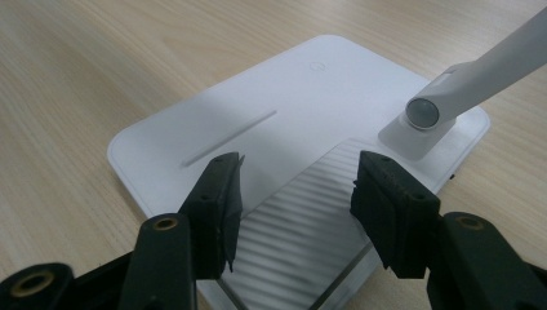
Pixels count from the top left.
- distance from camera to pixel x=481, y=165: 0.154 meters
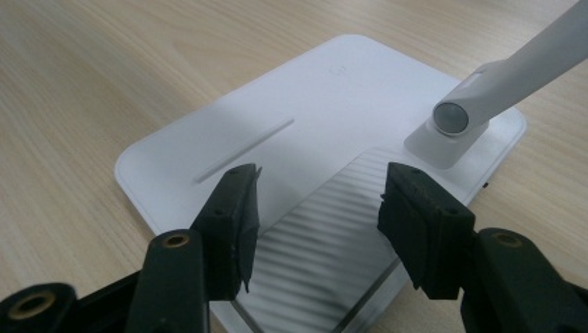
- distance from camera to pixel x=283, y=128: 0.145 meters
